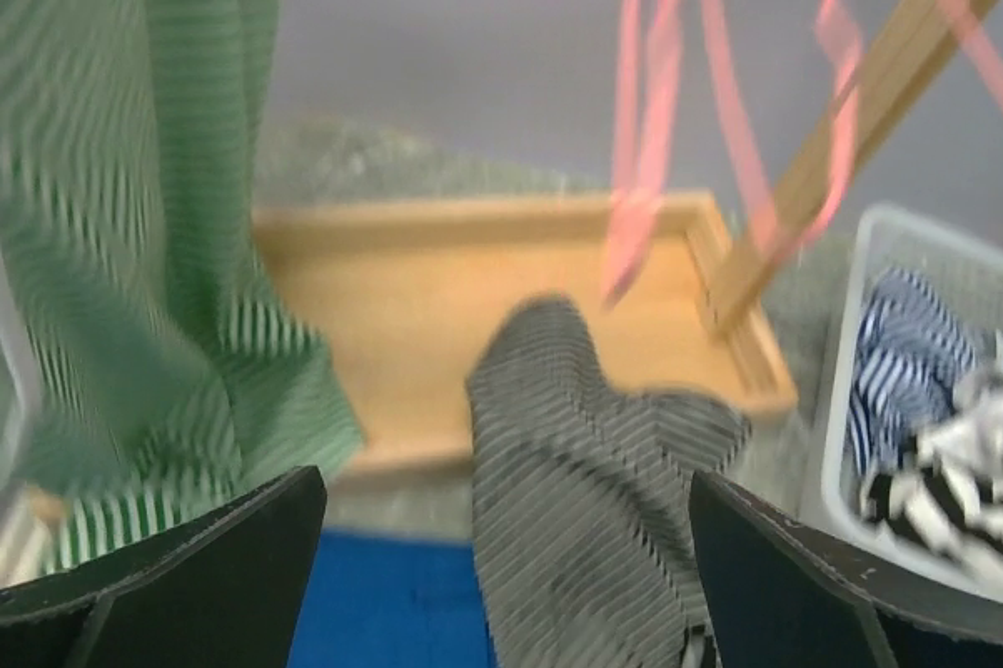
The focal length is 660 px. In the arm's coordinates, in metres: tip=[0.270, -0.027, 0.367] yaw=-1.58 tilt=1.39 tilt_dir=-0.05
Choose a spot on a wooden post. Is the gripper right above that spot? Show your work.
Wooden post: pixel (913, 45)
Where the gripper would land: (415, 662)
Error right in the picture ≈ 0.237 m
Error up in the picture ≈ 0.307 m
Picture right, in the arm's axes = (cos(yaw), sin(yaw)) = (cos(-1.58), sin(-1.58)) = (-0.009, -1.000)
Picture up, in the arm's axes = (-sin(yaw), cos(yaw)) = (1.000, -0.009)
Move = error right × picture right + error up × picture up = 0.237 × (-0.009, -1.000) + 0.307 × (1.000, -0.009) = (0.305, -0.240) m
New position = tip + move = (0.270, -0.027) + (0.305, -0.240) = (0.575, -0.267) m
Length of the move = √(0.305² + (-0.240)²) = 0.388 m
Lined up (within 0.02 m)? 0.388 ≥ 0.02, so no
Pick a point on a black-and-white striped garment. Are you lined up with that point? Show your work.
Black-and-white striped garment: pixel (584, 466)
Where the gripper would land: (415, 662)
Error right in the picture ≈ 0.104 m
Error up in the picture ≈ 0.129 m
Picture right, in the arm's axes = (cos(yaw), sin(yaw)) = (cos(-1.58), sin(-1.58)) = (-0.009, -1.000)
Picture up, in the arm's axes = (-sin(yaw), cos(yaw)) = (1.000, -0.009)
Move = error right × picture right + error up × picture up = 0.104 × (-0.009, -1.000) + 0.129 × (1.000, -0.009) = (0.128, -0.105) m
New position = tip + move = (0.270, -0.027) + (0.128, -0.105) = (0.398, -0.132) m
Length of the move = √(0.128² + (-0.105)²) = 0.166 m
Lined up (within 0.02 m)? 0.166 ≥ 0.02, so no
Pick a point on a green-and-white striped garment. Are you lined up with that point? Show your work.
Green-and-white striped garment: pixel (187, 391)
Where the gripper would land: (415, 662)
Error right in the picture ≈ -0.167 m
Error up in the picture ≈ 0.154 m
Picture right, in the arm's axes = (cos(yaw), sin(yaw)) = (cos(-1.58), sin(-1.58)) = (-0.009, -1.000)
Picture up, in the arm's axes = (-sin(yaw), cos(yaw)) = (1.000, -0.009)
Move = error right × picture right + error up × picture up = -0.167 × (-0.009, -1.000) + 0.154 × (1.000, -0.009) = (0.156, 0.166) m
New position = tip + move = (0.270, -0.027) + (0.156, 0.166) = (0.426, 0.139) m
Length of the move = √(0.156² + 0.166²) = 0.228 m
Lined up (within 0.02 m)? 0.228 ≥ 0.02, so no
